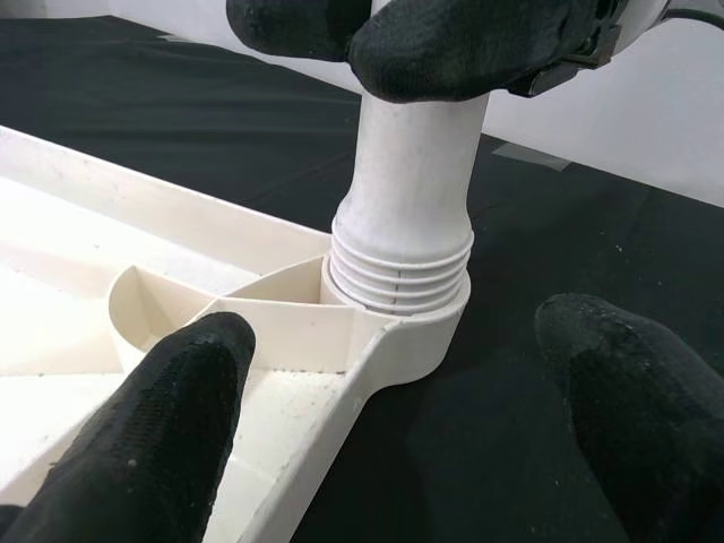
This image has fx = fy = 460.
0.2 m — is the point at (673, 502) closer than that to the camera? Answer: yes
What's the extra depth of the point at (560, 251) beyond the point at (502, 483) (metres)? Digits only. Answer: 0.144
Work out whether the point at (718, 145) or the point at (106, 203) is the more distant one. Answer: point at (718, 145)
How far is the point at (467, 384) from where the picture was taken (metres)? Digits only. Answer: 0.220
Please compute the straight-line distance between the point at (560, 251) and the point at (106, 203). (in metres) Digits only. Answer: 0.305
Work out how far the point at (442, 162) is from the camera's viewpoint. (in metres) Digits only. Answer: 0.157
